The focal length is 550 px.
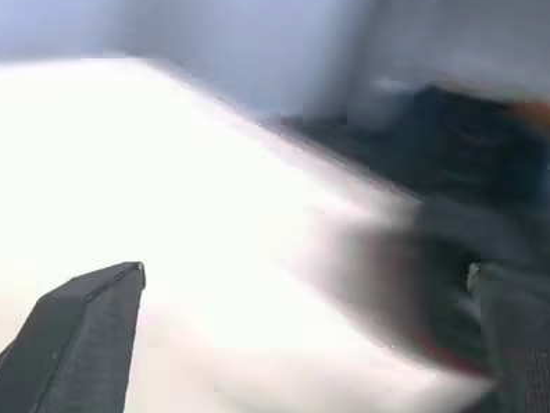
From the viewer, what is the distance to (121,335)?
8.7cm

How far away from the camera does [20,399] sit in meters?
0.06

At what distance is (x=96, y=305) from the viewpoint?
3.09 inches

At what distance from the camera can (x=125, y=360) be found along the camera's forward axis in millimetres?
89

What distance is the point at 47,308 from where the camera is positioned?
75mm
